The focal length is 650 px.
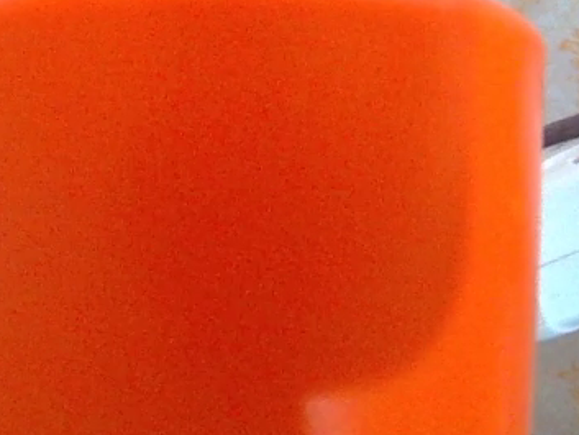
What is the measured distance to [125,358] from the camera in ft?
0.14

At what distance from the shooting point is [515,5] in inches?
23.99

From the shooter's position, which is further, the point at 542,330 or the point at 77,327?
the point at 542,330

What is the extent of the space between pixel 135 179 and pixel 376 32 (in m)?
0.02

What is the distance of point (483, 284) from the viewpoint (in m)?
0.05

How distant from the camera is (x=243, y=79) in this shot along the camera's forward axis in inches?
1.69

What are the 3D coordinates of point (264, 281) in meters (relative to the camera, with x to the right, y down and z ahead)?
(-0.002, 0.004, 0.044)

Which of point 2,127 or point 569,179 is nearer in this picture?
point 2,127

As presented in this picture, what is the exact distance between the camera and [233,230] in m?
0.04

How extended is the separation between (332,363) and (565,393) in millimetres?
696

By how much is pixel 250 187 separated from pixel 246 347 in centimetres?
1.1

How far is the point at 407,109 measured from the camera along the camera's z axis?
0.152 ft

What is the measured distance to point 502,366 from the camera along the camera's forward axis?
0.172 ft

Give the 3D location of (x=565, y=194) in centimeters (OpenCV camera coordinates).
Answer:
(8.4, -0.7, 20.7)

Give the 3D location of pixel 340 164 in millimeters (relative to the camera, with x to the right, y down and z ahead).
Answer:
(3, -4, 45)

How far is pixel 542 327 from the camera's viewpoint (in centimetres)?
21.8

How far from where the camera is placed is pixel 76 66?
43 millimetres

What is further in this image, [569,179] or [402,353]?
[569,179]

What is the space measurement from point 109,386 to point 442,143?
2.9 centimetres
